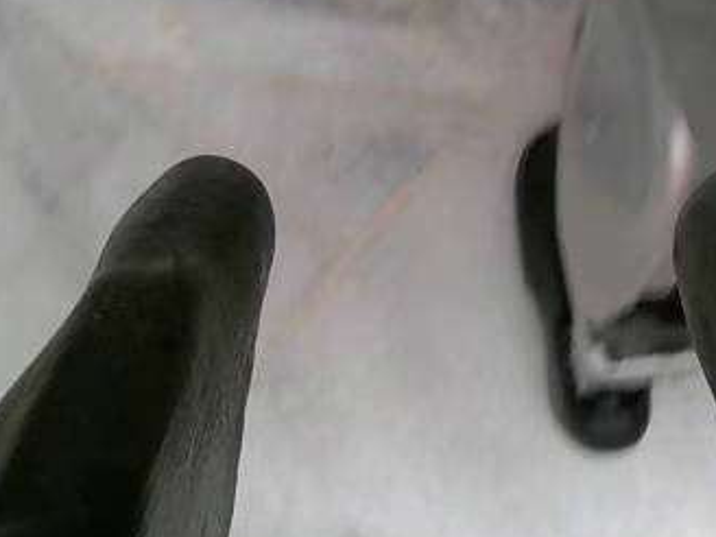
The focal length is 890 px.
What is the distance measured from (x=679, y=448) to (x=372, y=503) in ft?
0.661

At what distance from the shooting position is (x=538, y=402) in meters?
0.571

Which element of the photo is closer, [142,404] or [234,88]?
[142,404]

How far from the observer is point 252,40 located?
55.0 centimetres

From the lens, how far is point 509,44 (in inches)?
20.93

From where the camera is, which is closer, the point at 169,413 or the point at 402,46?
the point at 169,413

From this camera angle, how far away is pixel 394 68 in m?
0.543

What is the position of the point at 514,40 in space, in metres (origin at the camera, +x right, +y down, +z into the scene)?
(0.096, -0.141, 0.531)

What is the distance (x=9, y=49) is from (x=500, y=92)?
31.7cm

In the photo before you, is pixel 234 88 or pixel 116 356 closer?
pixel 116 356

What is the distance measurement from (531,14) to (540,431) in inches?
10.43

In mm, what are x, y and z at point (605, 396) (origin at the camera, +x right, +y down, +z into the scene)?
(154, 79, 550)

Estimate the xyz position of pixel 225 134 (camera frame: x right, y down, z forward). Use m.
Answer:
(-0.084, -0.086, 0.563)

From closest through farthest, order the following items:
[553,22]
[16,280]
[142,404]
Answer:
1. [142,404]
2. [553,22]
3. [16,280]

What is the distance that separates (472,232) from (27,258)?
0.292 meters

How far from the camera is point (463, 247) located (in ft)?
1.829

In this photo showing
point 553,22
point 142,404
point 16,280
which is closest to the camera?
point 142,404

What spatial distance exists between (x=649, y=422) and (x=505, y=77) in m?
0.237

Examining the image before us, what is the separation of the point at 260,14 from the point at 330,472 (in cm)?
29.9

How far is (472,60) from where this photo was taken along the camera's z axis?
1.759ft

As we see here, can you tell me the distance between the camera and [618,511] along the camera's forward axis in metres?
0.576

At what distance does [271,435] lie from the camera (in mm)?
594

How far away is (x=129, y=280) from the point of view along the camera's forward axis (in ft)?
0.243
